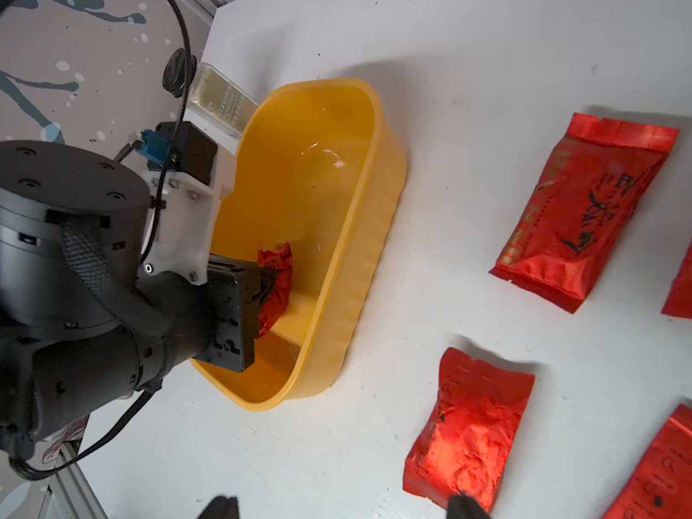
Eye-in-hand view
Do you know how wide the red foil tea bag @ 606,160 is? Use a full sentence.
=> A gripper closing on the red foil tea bag @ 606,160 needs an opening of about 5.3 centimeters.
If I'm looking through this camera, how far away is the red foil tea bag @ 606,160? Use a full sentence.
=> In this image, the depth of the red foil tea bag @ 606,160 is roughly 21.3 centimeters.
